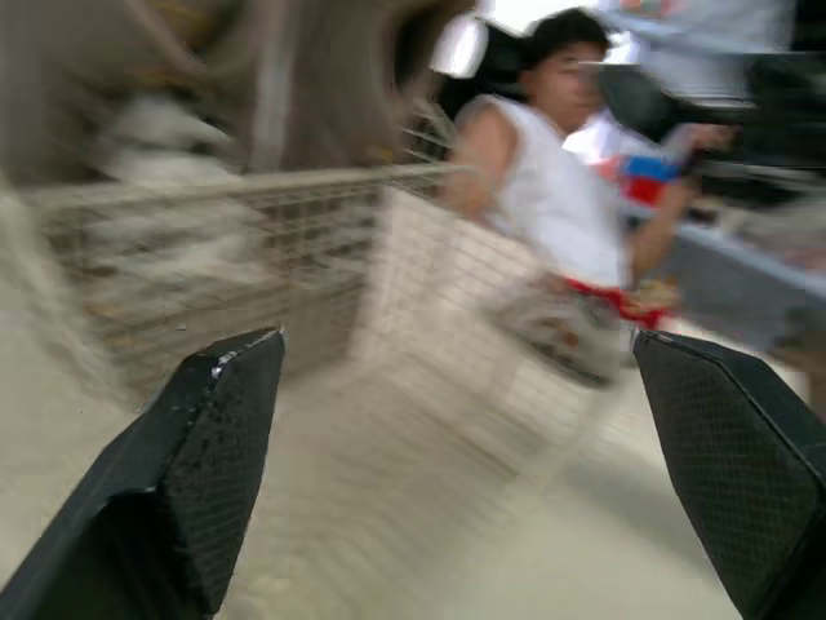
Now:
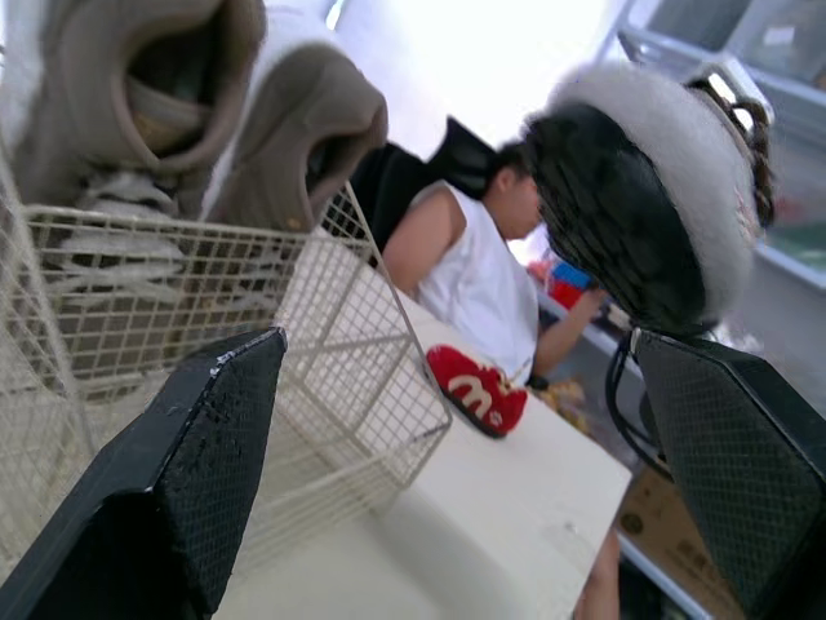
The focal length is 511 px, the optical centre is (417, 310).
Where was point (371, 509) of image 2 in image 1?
[536, 484]
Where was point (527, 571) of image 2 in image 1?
hidden
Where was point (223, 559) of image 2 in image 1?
on the gripper
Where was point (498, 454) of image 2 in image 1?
hidden
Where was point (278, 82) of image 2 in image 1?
out of view
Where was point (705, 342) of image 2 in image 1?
on the gripper
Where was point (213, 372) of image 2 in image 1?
on the gripper
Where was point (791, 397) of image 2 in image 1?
on the gripper
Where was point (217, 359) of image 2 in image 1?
on the gripper
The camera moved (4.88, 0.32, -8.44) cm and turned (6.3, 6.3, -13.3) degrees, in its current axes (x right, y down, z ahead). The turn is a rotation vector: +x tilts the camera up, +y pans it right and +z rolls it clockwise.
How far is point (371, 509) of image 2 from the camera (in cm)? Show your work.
Same point in image 1: (536, 484)
Lens distortion: small
With the camera's turn undone = (536, 484) rotated by (-6.3, -6.3, 13.3) degrees = (432, 563)
Shift in x = 432 - 371 = 61 px
Pixels from centre = 432 - 417 = 15 px
Depth = (focal length × move right - pixels from centre × move ahead) / shift = (511 × 4.88 - 15 × (-8.44)) / 61 = (2493.68 - (-126.6)) / 61 = 2620.28 / 61 = 43.0 cm
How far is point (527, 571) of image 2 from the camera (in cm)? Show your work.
Same point in image 1: hidden, so can't triangulate
Depth by eye ≈ 45.9 cm
